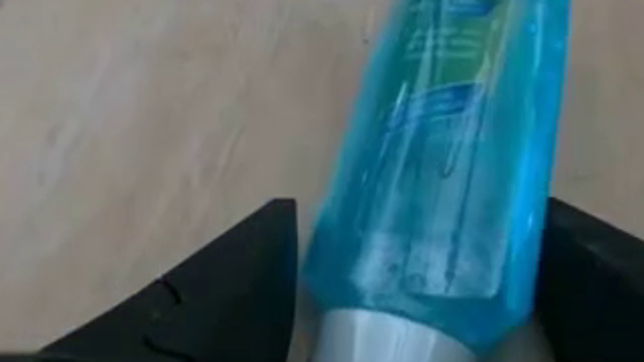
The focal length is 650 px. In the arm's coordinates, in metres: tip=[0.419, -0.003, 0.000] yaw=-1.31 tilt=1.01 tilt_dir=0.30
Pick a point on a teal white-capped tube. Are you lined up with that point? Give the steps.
Teal white-capped tube: pixel (419, 270)
Spot straight below the gripper: (411, 222)
Error right in the image ~ 0.000 m
Error up in the image ~ -0.015 m
Image right, in the arm's axes = (cos(yaw), sin(yaw)) = (cos(-1.31), sin(-1.31)) = (0.258, -0.966)
Image up, in the arm's axes = (-sin(yaw), cos(yaw)) = (0.966, 0.258)
Move = error right * image right + error up * image up = 0.000 * (0.258, -0.966) + (-0.015) * (0.966, 0.258) = (-0.014, -0.004) m
New position = tip + move = (0.419, -0.003) + (-0.014, -0.004) = (0.405, -0.007) m
Distance to move = sqrt((-0.014)**2 + (-0.004)**2) = 0.015 m
Lined up (within 0.02 m)? 0.015 < 0.02, so yes
